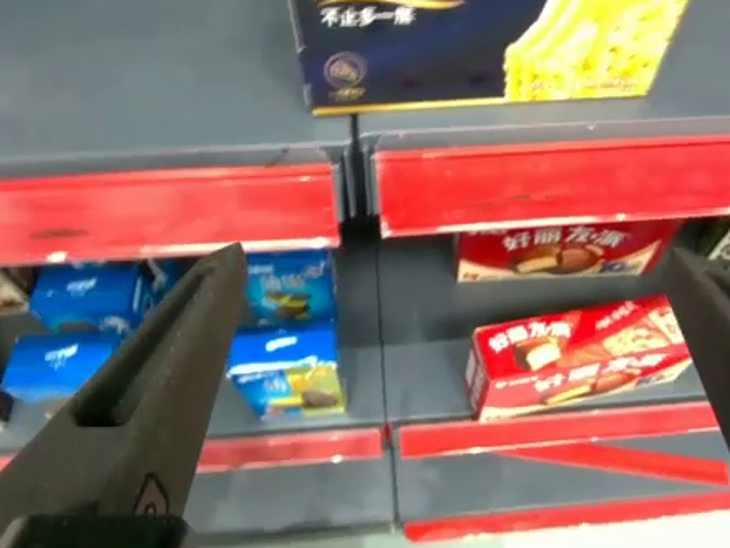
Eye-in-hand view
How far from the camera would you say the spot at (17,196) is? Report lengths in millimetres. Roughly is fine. ~262 mm
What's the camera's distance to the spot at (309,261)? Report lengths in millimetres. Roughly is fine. ~535 mm
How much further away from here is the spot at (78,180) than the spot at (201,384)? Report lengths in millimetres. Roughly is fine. ~156 mm
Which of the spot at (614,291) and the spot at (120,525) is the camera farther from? the spot at (614,291)
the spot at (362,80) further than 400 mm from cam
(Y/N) N
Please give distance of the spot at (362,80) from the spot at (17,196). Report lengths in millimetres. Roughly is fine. ~167 mm
